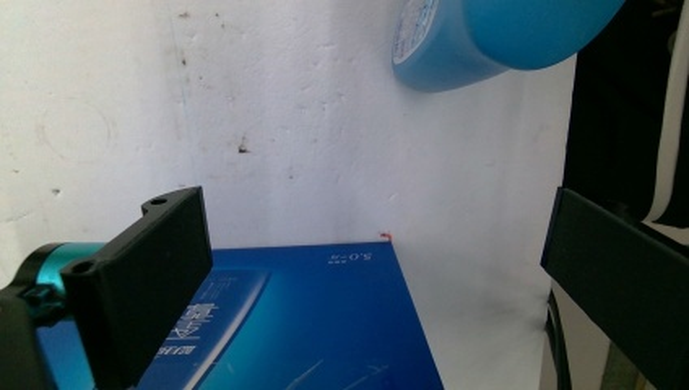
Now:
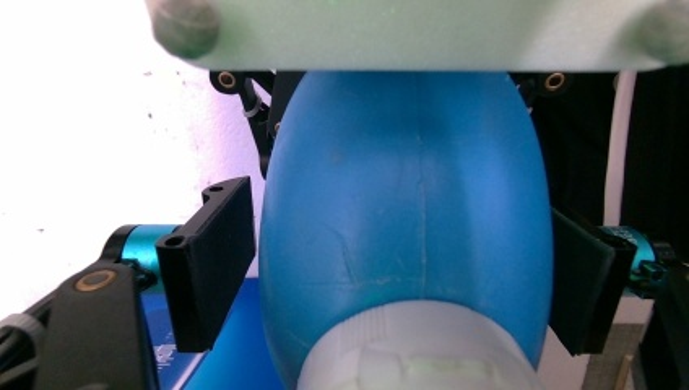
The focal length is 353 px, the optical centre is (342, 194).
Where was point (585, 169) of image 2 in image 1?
[636, 137]
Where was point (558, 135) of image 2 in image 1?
[607, 101]
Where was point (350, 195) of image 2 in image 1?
out of view
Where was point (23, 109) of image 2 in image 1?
[45, 53]
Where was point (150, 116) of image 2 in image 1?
[184, 62]
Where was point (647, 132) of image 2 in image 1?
out of view
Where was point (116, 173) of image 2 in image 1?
[143, 126]
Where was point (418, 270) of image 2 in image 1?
out of view
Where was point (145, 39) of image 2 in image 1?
out of view
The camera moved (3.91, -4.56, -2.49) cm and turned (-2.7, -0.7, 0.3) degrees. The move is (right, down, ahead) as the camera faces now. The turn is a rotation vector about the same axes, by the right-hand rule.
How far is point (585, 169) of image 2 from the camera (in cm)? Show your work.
Match in image 1: (636, 137)
Lens distortion: small
Corrected for the turn = (636, 137) rotated by (2.7, 0.7, -0.3) degrees = (646, 118)
Disparity in x = 646 - 585 = 61 px
Pixels from centre = 646 - 342 = 304 px
Depth = (focal length · move right - pixels from centre · move ahead) / disparity = (353 · 3.91 - 304 · (-2.49)) / 61 = (1380.23 - (-756.96)) / 61 = 2137.19 / 61 = 35.0 cm
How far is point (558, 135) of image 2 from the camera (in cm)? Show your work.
Match in image 1: (607, 101)
Lens distortion: small
Corrected for the turn = (607, 101) rotated by (2.7, 0.7, -0.3) degrees = (617, 81)
Disparity in x = 617 - 558 = 59 px
Pixels from centre = 617 - 342 = 275 px
Depth = (focal length · move right - pixels from centre · move ahead) / disparity = (353 · 3.91 - 275 · (-2.49)) / 59 = (1380.23 - (-684.75)) / 59 = 2064.98 / 59 = 35.0 cm
